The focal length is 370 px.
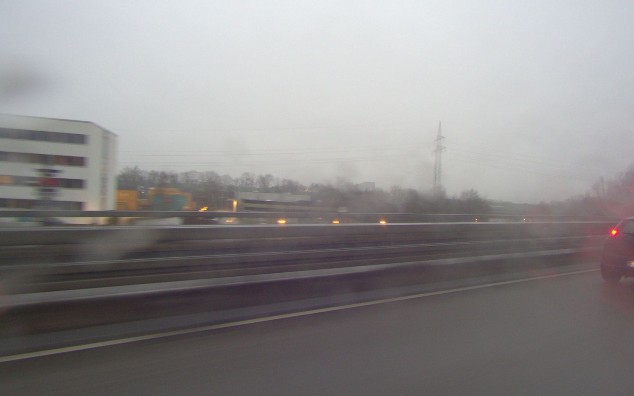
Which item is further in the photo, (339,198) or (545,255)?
(339,198)

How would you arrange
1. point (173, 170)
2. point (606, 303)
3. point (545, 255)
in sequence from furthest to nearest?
point (173, 170) → point (545, 255) → point (606, 303)

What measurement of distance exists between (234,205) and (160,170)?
132 ft

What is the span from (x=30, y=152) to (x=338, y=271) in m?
64.7

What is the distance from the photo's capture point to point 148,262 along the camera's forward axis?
504 centimetres

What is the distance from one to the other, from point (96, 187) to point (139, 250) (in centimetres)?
6448

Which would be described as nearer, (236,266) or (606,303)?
(236,266)

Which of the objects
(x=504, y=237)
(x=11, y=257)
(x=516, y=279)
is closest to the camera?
(x=11, y=257)

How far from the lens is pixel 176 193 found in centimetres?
7264

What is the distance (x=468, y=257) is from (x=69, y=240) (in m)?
8.23

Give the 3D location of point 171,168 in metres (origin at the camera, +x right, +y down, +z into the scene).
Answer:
(-19.93, -3.85, 50.27)

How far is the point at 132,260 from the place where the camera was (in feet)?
16.3

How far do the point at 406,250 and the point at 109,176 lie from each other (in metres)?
71.5

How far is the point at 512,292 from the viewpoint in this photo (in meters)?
6.41

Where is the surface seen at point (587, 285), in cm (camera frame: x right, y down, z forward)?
(495, 155, 669)

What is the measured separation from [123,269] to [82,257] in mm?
878

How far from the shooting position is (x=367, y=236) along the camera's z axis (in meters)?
7.85

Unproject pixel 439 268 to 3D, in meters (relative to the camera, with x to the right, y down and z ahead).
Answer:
(2.75, 1.52, 8.16)

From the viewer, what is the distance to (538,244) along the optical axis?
9740 mm

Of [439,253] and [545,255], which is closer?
[439,253]

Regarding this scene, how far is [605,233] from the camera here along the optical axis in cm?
647

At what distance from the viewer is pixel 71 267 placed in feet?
15.1

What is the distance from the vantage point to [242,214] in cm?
1371
